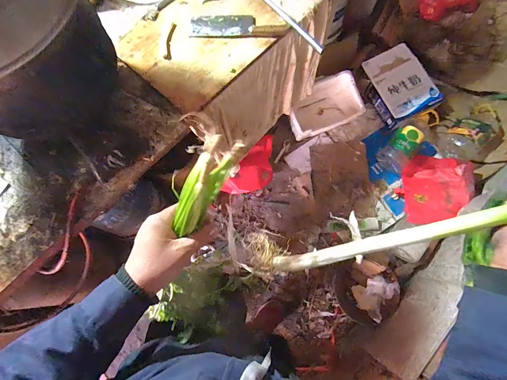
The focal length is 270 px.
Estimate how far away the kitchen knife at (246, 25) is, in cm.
82.3
